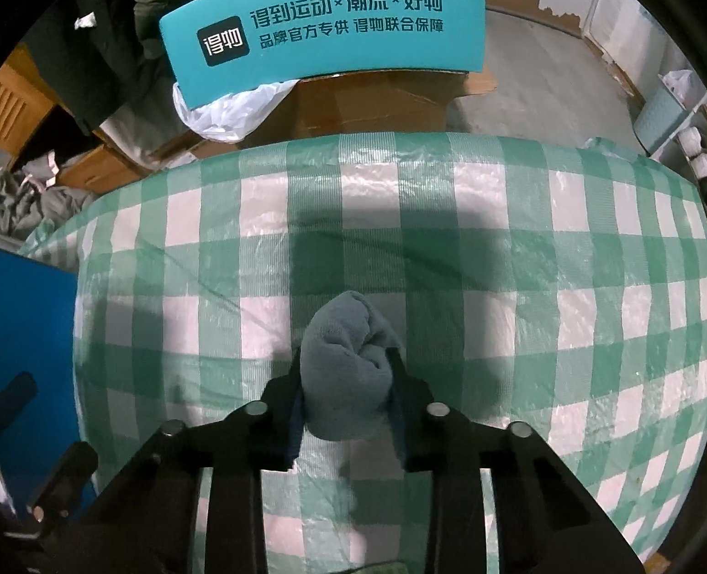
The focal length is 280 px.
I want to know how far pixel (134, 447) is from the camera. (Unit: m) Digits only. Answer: 0.131
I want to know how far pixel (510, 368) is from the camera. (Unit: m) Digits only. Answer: 0.128
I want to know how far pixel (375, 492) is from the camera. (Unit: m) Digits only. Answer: 0.125
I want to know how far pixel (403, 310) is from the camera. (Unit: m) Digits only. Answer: 0.138
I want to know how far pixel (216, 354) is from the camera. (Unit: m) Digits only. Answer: 0.144
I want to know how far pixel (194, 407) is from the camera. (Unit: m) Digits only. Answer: 0.139
